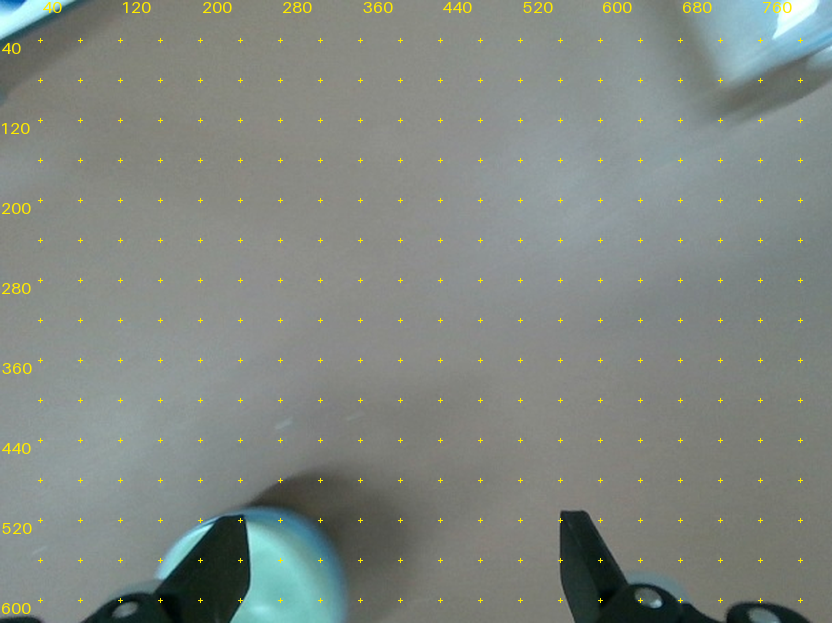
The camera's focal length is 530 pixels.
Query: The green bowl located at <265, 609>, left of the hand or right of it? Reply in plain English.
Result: The green bowl located at <265, 609> lies to the gripper's left.
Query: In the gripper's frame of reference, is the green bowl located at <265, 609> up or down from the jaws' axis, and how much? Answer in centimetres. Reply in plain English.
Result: The vertical component of the green bowl located at <265, 609>'s offset from the gripper axis, in the wrist image, is 15.4 centimetres down.
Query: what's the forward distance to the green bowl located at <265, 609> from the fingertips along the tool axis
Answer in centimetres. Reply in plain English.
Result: The axial distance from the jaws to the green bowl located at <265, 609> is 18.1 centimetres.
